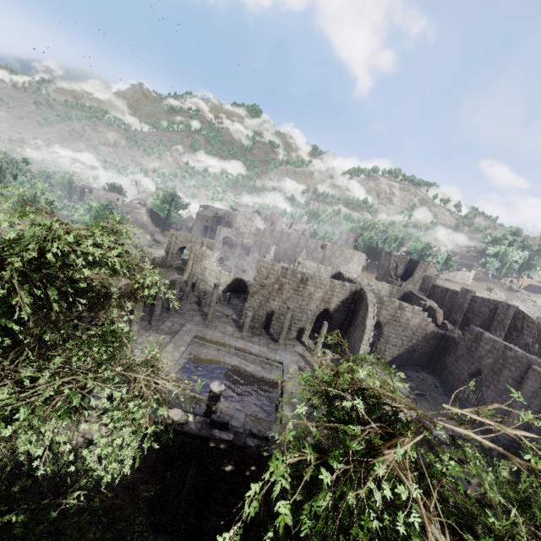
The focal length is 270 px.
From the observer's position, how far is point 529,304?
261 ft

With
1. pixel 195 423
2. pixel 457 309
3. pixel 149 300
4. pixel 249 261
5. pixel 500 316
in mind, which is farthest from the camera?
pixel 249 261

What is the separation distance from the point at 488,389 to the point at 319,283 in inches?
606

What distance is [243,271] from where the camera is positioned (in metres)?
67.6

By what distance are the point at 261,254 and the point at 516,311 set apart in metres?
56.7

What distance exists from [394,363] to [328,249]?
48.2 metres

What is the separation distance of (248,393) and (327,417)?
53.9 ft

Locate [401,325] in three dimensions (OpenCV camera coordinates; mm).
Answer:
(13081, 5461, 27094)

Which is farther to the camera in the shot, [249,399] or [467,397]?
[467,397]

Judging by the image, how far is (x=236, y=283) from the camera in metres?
37.2

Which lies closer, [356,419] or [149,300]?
[356,419]

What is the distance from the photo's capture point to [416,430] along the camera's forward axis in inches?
514

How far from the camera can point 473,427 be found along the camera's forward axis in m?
19.4

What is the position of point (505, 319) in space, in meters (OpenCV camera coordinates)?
(25.59, 5.38, 29.41)

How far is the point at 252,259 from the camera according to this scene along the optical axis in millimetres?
74875

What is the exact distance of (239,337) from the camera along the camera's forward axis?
2425cm

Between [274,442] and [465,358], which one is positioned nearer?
[274,442]

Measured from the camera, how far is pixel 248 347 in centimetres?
2239

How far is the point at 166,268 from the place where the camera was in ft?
146

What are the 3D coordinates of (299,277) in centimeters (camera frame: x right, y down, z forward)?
(288, 71, 2672)

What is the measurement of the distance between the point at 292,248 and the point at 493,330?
166ft

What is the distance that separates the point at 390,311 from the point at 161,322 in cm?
2155

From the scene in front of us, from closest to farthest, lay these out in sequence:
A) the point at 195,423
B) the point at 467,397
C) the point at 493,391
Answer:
the point at 195,423 < the point at 493,391 < the point at 467,397
